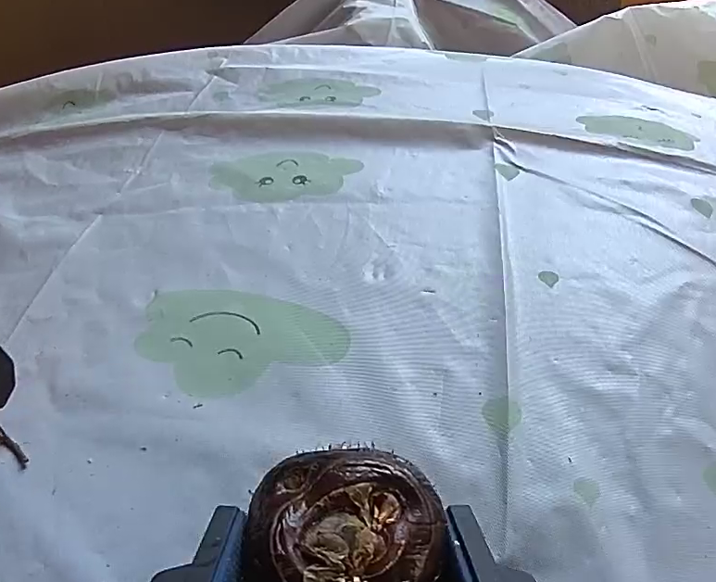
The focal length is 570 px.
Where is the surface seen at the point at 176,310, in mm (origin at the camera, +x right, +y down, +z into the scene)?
(-59, 6, 181)

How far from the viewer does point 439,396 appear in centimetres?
15.0

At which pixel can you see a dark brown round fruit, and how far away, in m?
(346, 565), 0.094 m

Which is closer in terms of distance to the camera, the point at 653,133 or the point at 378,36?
the point at 653,133

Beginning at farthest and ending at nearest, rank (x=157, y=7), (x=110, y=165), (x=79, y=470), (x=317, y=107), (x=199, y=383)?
(x=157, y=7) → (x=317, y=107) → (x=110, y=165) → (x=199, y=383) → (x=79, y=470)

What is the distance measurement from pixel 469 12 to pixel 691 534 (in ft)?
2.13

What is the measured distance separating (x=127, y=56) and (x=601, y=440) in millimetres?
1325

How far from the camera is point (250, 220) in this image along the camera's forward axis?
0.22 meters

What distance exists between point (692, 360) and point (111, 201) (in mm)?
238

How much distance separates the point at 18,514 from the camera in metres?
0.12

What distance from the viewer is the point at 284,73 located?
33.8cm

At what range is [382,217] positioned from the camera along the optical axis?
21.5 cm

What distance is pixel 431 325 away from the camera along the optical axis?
0.560 ft

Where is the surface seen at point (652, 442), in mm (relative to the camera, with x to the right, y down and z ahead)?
(80, 38, 134)

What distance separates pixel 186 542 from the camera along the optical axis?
0.387 ft

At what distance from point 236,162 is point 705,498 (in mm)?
227

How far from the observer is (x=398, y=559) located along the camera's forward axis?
9.5 centimetres

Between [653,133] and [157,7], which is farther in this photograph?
[157,7]
